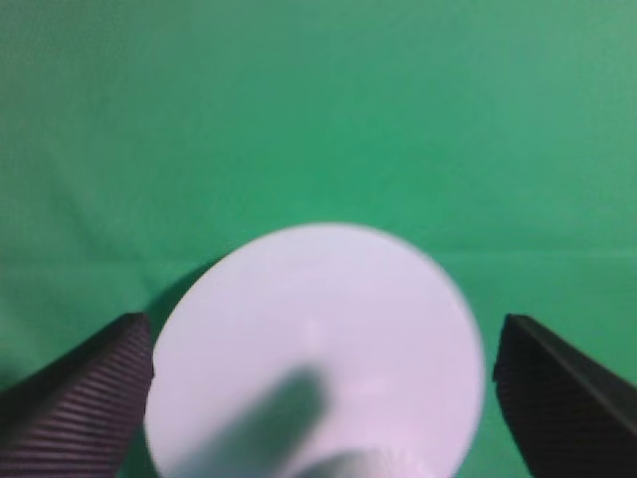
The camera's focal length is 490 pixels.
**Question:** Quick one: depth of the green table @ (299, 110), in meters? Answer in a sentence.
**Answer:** Looking through the camera, the green table @ (299, 110) is about 0.191 m away.

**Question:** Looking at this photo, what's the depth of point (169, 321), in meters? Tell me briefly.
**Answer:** Point (169, 321) appears at a camera distance of 0.181 m.

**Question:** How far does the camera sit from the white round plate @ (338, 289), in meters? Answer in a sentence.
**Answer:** The photo places the white round plate @ (338, 289) at a depth of 0.186 m.

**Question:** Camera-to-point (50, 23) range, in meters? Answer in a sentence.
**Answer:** Seen from the camera, point (50, 23) lies at a depth of 0.193 m.

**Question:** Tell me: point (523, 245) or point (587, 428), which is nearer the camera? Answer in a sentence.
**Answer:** Comparing point (523, 245) with point (587, 428), the nearer to the camera is point (587, 428).

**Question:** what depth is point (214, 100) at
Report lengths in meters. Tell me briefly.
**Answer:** The distance between the lens and point (214, 100) is 0.192 m.

